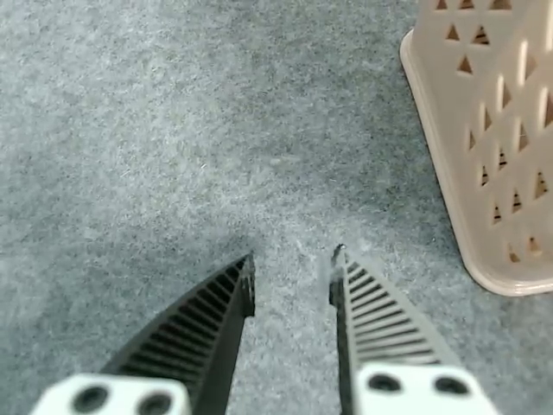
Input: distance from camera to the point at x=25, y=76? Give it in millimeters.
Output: Roughly 233 millimeters.
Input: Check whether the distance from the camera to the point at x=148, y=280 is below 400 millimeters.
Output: Yes.
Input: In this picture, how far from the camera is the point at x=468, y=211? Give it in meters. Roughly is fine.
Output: Roughly 0.17 meters.
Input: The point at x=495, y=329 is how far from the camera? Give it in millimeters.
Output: Roughly 165 millimeters.
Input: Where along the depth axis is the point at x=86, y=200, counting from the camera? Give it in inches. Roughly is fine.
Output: Roughly 8 inches.
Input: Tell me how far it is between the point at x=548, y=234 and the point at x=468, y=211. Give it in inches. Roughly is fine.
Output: Roughly 2 inches.
